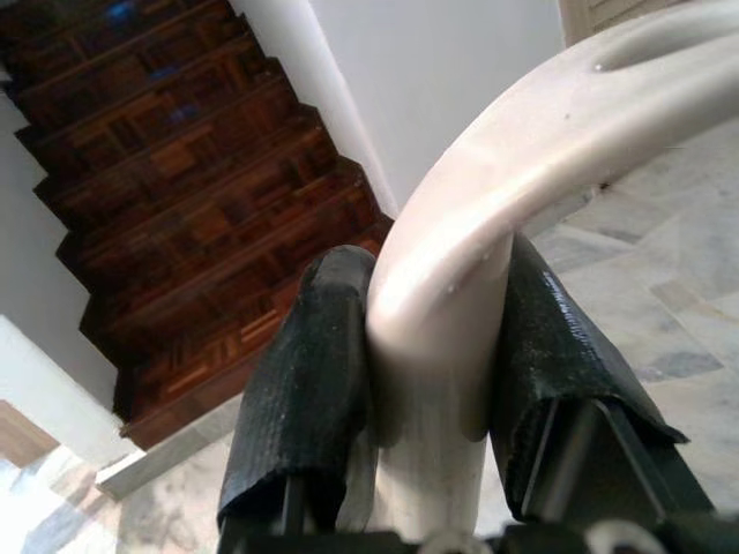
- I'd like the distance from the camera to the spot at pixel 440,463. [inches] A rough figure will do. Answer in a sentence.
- Along the camera's viewing axis, the spot at pixel 440,463 is 3 inches out.
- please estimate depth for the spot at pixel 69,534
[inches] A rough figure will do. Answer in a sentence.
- Along the camera's viewing axis, the spot at pixel 69,534 is 46 inches out.
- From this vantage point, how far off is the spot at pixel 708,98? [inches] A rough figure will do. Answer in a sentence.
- The camera depth at the spot at pixel 708,98 is 3 inches.
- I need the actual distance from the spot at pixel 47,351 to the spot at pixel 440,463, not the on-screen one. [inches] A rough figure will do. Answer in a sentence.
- Between the spot at pixel 47,351 and the spot at pixel 440,463, the distance is 47 inches.
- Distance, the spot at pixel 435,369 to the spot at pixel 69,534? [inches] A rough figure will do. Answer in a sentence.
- The spot at pixel 435,369 and the spot at pixel 69,534 are 59 inches apart.
